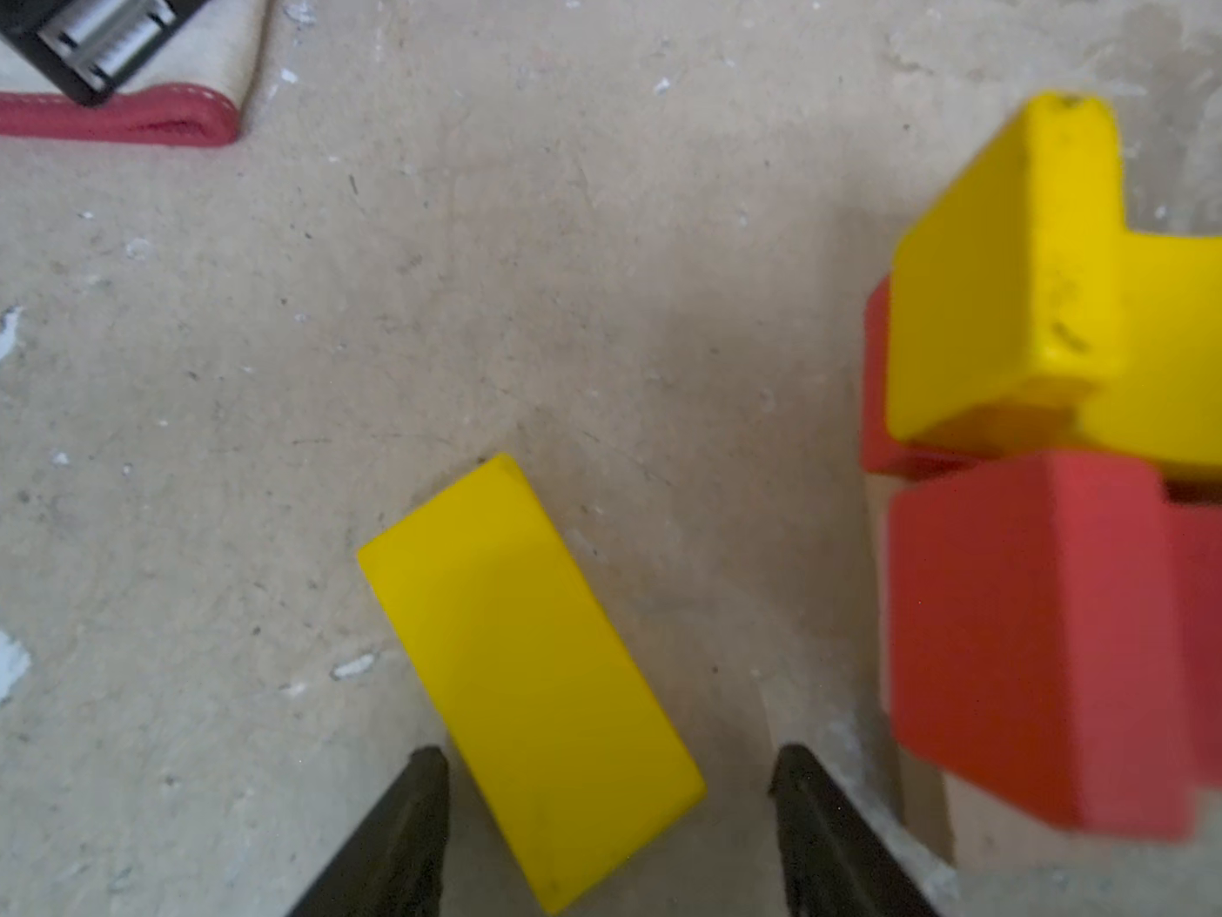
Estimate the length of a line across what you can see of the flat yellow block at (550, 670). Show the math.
True size: about 2.8 cm
Edges: (449, 731), (616, 631)
Size in the image = sqrt((616 - 449)^2 + (731 - 631)^2) = 195 px
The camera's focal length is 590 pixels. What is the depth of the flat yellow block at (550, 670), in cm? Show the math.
Depth = focal length * true size / size in the image = 590 * 2.8 / 195 = 8.5 cm
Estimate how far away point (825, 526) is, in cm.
10.9
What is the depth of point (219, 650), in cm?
10.2
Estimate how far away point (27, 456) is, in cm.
10.7
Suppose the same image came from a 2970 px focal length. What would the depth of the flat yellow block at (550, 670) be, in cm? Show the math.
Depth = focal length * true size / size in the image = 2970 * 2.8 / 195 = 42.6 cm
